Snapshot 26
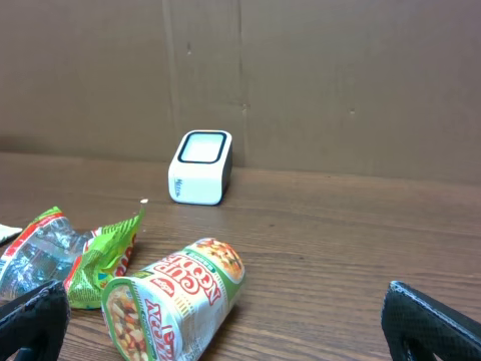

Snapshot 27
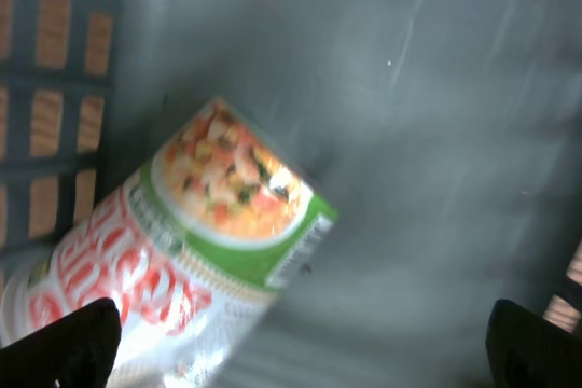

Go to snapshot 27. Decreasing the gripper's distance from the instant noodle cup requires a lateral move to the left.
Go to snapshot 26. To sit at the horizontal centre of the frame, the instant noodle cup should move right.
